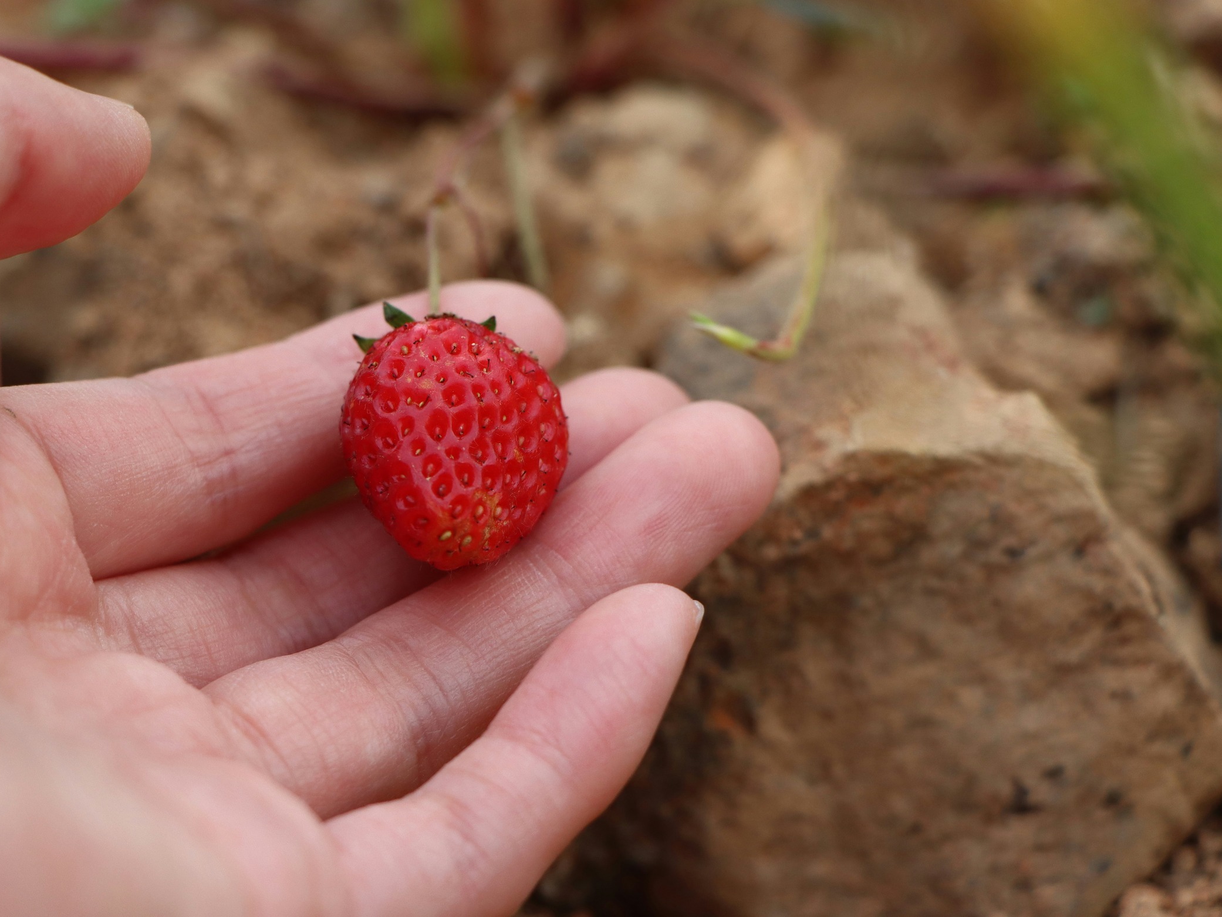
the red strawberry est. width = 2 centimetres
the red strawberry depth value = 15 centimetres
